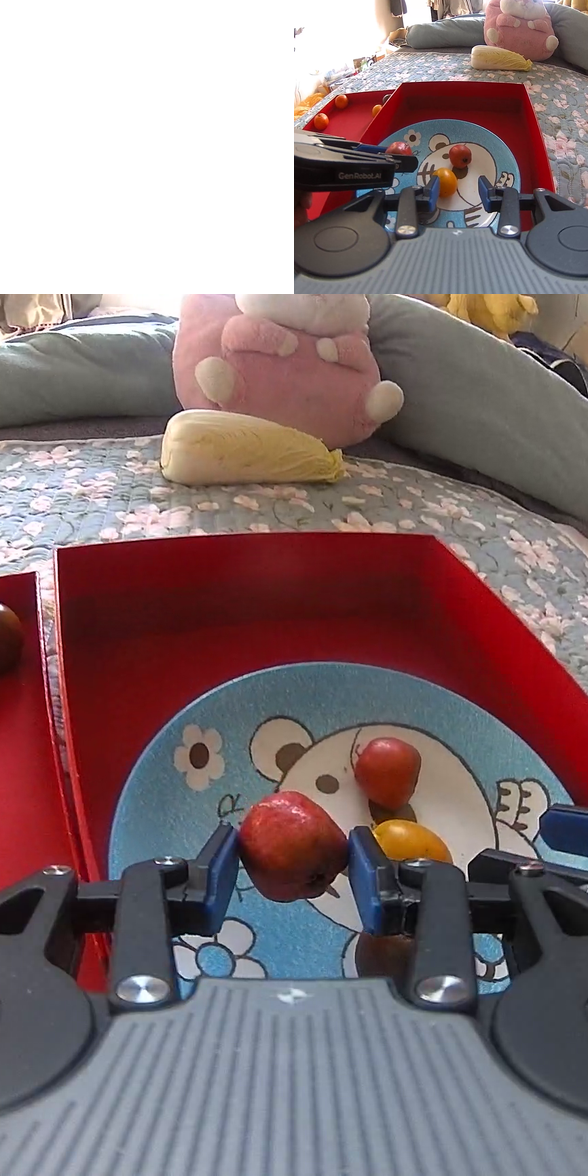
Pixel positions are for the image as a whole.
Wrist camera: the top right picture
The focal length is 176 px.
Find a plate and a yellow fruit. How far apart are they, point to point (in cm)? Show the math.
Plate: pixel (503, 152), depth: about 22.3 cm
Yellow fruit: pixel (446, 182), depth: about 19.5 cm
Offset in the image plane: about 7.8 cm
Depth offset = 22.3 - 19.5 = 2.8 cm
Straight-line distance = sqrt(offset in the image plane^2 + depth offset^2) = sqrt(7.8^2 + 2.8^2) = 8.3 cm
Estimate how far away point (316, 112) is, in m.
0.40
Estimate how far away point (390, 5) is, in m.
1.70
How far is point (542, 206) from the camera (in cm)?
7.0
